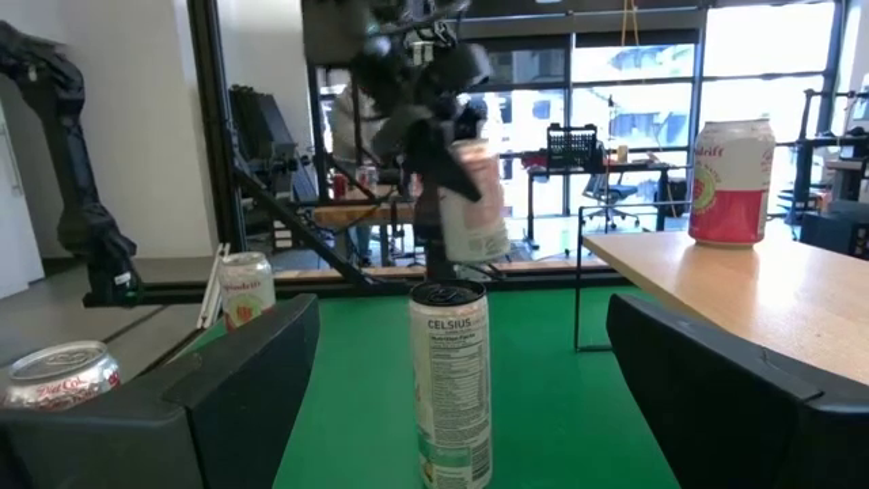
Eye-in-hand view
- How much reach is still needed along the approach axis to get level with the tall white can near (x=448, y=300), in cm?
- 15.0 cm
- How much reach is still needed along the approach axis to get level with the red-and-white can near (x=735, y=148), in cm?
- 30.8 cm
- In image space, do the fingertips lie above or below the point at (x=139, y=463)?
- Above
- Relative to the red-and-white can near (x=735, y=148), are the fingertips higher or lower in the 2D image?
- Lower
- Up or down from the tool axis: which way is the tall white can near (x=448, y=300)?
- Down
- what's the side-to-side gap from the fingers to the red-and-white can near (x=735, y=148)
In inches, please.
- Right by 10.4 in
